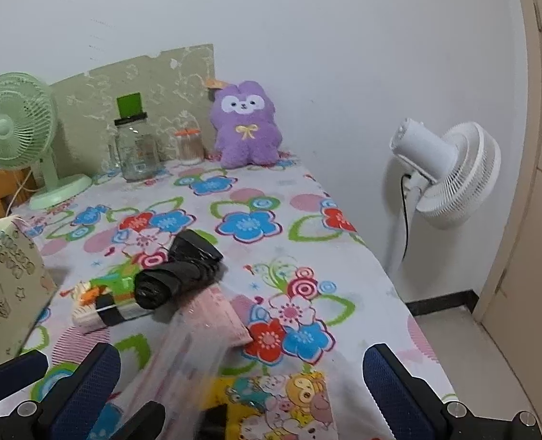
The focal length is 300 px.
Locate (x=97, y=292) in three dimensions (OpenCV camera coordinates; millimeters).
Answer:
(-153, 60, 223)

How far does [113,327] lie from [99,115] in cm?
62.5

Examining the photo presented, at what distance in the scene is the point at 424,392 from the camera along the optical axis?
0.070m

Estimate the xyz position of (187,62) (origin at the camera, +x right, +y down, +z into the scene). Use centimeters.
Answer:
(-18.4, -38.3, 61.3)

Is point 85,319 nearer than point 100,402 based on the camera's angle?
No

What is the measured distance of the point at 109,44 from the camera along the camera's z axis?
0.552 meters

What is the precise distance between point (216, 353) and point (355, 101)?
71.8 cm

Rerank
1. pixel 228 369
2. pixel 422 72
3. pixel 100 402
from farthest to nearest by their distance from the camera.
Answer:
pixel 422 72 > pixel 228 369 > pixel 100 402

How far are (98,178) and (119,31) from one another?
386 millimetres

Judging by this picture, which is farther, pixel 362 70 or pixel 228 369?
pixel 362 70

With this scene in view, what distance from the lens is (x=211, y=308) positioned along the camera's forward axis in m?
0.218

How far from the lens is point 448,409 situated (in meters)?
0.060

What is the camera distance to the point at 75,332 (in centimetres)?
20.5

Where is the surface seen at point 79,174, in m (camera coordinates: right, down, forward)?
(-0.476, -0.132, 0.630)

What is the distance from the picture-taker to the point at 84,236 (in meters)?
0.368

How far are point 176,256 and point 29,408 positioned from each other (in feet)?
0.648

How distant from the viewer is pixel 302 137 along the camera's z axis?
0.735 m

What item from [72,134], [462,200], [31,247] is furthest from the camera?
[72,134]

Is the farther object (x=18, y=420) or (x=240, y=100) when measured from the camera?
(x=240, y=100)

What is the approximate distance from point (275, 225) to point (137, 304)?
0.636 feet

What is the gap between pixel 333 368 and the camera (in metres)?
0.177

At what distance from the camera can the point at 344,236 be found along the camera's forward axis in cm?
33.2

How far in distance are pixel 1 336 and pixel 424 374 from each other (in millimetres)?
336
